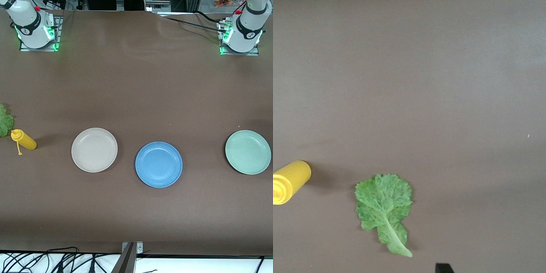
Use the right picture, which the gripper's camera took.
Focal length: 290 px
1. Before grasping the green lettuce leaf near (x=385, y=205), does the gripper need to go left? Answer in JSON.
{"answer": false}
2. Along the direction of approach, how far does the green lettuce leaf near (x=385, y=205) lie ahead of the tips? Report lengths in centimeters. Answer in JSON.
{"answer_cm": 38.2}
